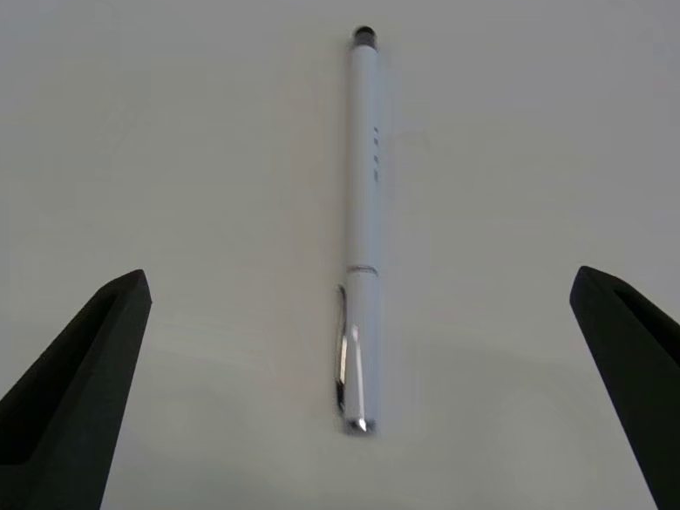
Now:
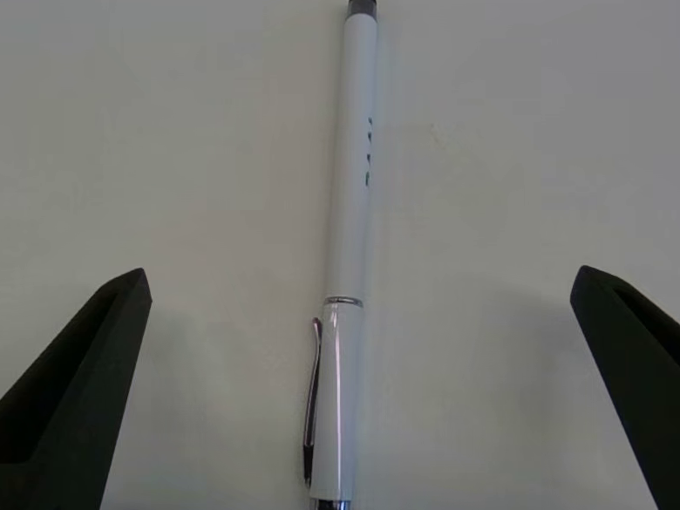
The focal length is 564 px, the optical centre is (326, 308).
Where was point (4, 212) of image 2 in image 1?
[86, 207]
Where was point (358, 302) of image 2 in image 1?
[375, 272]
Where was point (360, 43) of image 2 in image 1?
[364, 70]
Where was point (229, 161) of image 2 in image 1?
[265, 164]
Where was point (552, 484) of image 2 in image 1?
[528, 406]
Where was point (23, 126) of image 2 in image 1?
[97, 139]
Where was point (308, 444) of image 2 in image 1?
[339, 380]
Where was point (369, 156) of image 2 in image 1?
[376, 158]
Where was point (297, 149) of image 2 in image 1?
[319, 153]
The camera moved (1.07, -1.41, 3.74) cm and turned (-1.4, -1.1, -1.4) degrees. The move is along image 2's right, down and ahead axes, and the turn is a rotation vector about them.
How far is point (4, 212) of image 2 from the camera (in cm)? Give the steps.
In image 1: (86, 207)
Lens distortion: small
Corrected for the turn = (86, 207) rotated by (1.4, 1.1, 1.4) degrees = (100, 188)
Parallax in x = 100 - 4 = 96 px
Pixels from centre = 100 - 326 = -226 px
Depth = (focal length * move right - pixels from centre * move ahead) / parallax = (564 * 1.07 - (-226) * 3.74) / 96 = (603.48 - (-845.24)) / 96 = 1448.72 / 96 = 15.1 cm
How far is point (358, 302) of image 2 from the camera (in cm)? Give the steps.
In image 1: (375, 272)
Lens distortion: small
Corrected for the turn = (375, 272) rotated by (1.4, 1.1, 1.4) degrees = (387, 259)
Parallax in y = 259 - 302 = -43 px
Pixels from centre = 259 - 308 = -49 px
Depth = (focal length * move down - pixels from centre * move ahead) / parallax = (564 * (-1.41) - (-49) * 3.74) / (-43) = (-795.24 - (-183.26)) / (-43) = -611.98 / (-43) = 14.2 cm
